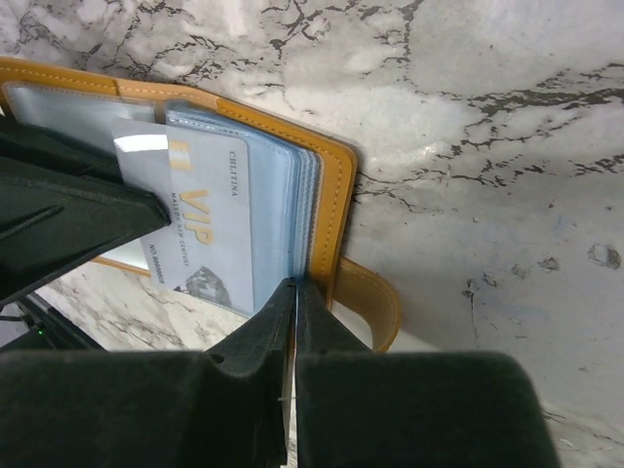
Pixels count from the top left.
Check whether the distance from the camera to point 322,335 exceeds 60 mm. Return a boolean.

true

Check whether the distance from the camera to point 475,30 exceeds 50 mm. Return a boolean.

true

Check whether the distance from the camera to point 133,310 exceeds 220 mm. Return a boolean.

true

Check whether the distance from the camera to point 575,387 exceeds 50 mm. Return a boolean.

true

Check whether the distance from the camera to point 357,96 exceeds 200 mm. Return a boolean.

false

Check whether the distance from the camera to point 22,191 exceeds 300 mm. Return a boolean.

false

